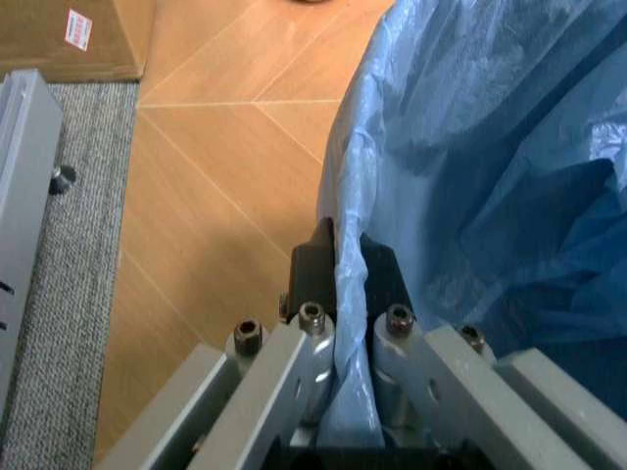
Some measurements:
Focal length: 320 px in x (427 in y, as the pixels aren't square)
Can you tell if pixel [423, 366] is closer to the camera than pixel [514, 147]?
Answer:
Yep
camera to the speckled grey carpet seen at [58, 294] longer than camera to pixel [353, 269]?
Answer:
Yep
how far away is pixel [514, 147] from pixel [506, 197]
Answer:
2.6 cm
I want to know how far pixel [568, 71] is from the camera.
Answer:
16.0 cm
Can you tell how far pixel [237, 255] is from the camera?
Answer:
46.5 cm
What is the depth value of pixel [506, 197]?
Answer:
20.3 cm
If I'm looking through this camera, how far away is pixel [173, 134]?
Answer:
52.6 cm
